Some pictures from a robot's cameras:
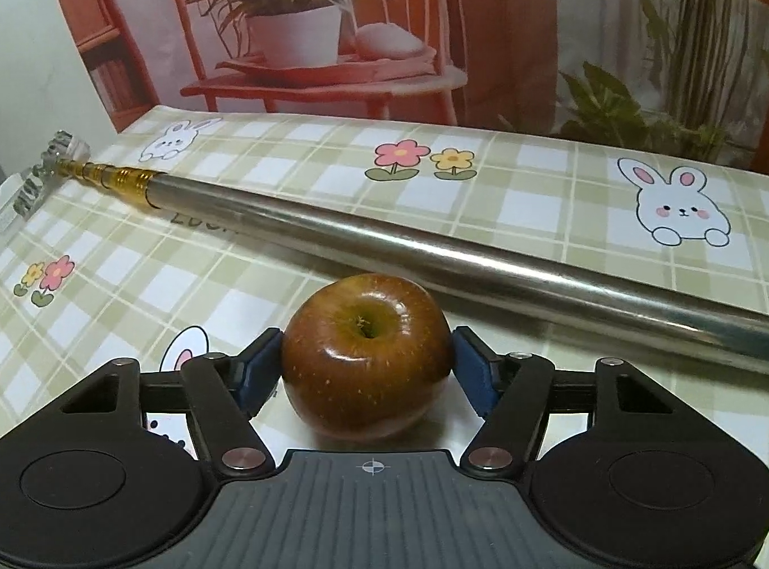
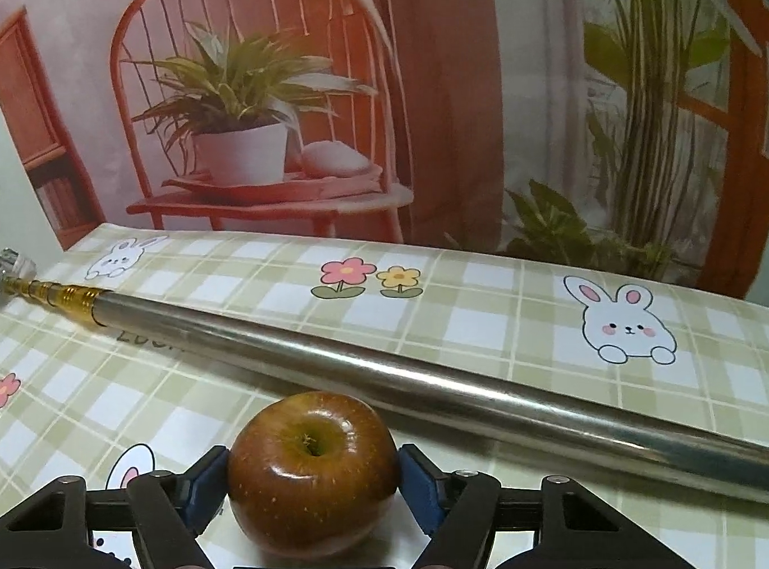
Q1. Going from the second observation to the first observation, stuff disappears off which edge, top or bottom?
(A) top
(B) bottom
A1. A

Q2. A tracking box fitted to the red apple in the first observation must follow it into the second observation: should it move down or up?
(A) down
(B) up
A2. A

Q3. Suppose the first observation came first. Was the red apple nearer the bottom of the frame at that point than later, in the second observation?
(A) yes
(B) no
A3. B

